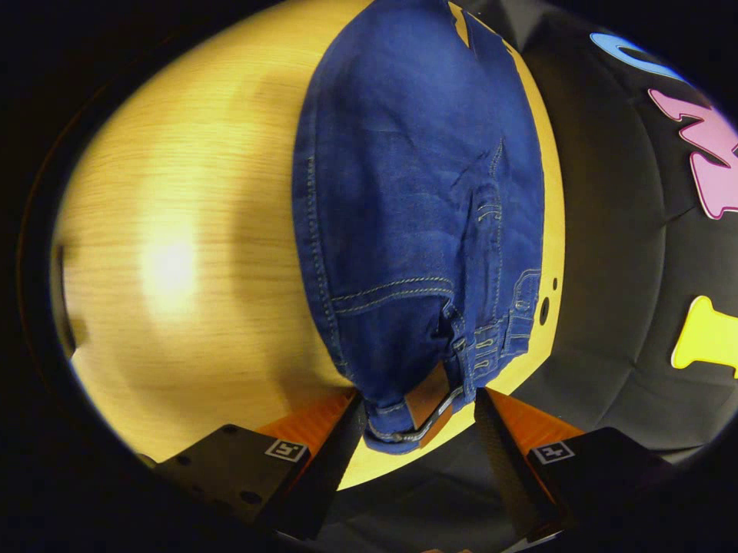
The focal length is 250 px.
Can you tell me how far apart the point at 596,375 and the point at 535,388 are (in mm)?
202

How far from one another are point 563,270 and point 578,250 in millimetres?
70

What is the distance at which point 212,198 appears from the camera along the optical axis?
0.292 feet

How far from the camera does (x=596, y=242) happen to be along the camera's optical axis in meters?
0.366

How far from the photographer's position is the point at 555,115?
1.276 feet

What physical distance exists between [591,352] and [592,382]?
9.2 cm

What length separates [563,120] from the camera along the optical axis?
37.3 cm

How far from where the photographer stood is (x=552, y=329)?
1.492ft

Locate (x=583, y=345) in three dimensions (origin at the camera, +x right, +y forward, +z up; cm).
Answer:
(48.7, 38.9, -18.4)

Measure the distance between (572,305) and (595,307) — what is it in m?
0.065

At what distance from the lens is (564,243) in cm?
44.9

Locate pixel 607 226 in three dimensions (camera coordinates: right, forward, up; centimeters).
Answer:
(50.3, 33.5, 13.1)

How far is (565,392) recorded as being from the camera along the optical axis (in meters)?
0.412

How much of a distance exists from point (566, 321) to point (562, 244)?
216mm

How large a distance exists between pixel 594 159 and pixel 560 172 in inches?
4.31

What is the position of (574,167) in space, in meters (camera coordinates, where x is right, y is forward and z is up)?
(0.481, 0.389, 0.316)

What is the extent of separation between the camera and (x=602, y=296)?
0.356 meters

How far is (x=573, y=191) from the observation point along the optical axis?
409 millimetres
